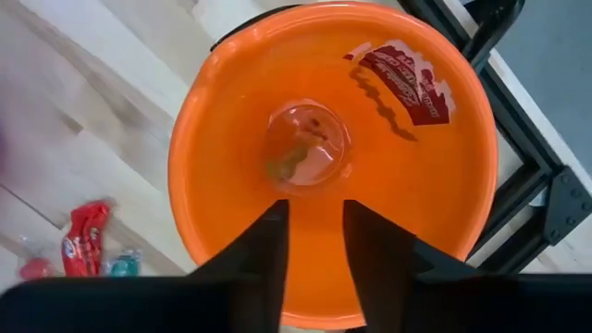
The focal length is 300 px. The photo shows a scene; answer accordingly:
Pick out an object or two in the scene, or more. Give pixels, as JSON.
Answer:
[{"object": "orange bucket", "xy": [231, 139]}]

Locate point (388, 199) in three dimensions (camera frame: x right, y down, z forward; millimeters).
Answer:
(71, 27, 226)

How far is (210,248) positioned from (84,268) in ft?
0.608

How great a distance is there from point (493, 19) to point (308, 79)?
16.9 centimetres

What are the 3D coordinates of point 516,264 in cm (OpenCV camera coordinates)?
(23.3, 10.5, 31.2)

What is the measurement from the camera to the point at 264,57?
0.480ft

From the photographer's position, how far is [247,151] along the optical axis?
0.252m

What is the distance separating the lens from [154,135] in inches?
10.37

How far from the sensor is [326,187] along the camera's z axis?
274 millimetres

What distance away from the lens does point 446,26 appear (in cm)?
25.9

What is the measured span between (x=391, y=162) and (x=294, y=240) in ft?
0.317

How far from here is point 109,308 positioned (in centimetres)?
3.3

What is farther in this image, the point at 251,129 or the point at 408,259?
the point at 251,129

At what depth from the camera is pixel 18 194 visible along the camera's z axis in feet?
0.854

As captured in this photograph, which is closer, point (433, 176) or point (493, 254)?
point (433, 176)

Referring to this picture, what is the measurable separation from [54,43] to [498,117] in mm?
395

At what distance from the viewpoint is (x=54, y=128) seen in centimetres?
25.4
